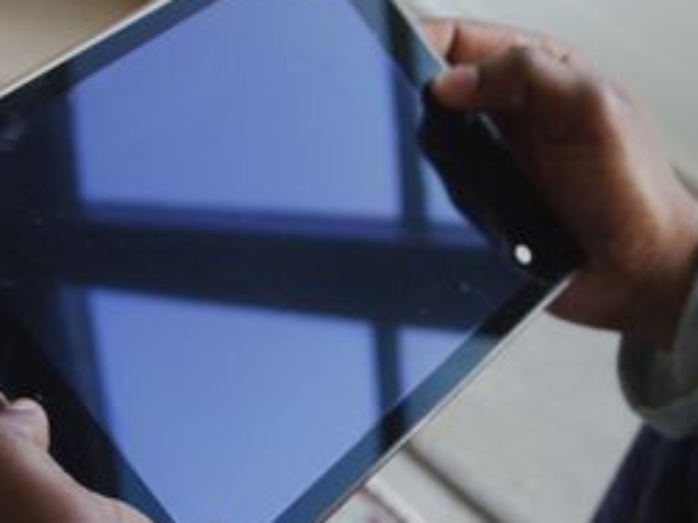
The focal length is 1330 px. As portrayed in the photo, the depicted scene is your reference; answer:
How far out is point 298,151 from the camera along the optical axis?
0.63 meters

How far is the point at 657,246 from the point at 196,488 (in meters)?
0.27

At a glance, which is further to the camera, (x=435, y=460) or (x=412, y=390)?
(x=435, y=460)

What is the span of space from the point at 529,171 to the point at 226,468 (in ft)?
0.79

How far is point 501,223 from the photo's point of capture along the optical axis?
2.19ft

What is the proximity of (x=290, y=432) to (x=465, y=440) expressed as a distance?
2.50 ft

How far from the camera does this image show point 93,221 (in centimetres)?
55

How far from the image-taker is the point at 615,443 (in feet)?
4.42

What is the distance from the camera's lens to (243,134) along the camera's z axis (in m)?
0.61

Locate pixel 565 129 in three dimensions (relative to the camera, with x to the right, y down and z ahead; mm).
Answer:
(106, -64, 659)

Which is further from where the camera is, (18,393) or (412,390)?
(412,390)

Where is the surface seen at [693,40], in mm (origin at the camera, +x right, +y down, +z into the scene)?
(403, -258, 1586)

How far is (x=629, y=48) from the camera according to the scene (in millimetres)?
1645

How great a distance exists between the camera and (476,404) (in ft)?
4.44

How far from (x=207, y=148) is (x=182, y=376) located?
0.36 feet

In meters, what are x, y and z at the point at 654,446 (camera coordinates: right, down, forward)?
(0.16, 0.10, 0.70)

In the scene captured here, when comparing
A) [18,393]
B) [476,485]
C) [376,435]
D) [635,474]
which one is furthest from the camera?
[476,485]

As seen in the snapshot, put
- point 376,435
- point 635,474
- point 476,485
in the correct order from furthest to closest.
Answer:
point 476,485 > point 635,474 > point 376,435

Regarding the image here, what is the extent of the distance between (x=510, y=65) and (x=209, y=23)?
0.49 feet

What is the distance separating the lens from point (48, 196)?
534 millimetres

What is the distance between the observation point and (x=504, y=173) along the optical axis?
26.7 inches

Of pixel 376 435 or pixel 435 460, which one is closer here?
pixel 376 435

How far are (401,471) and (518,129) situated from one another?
66 centimetres
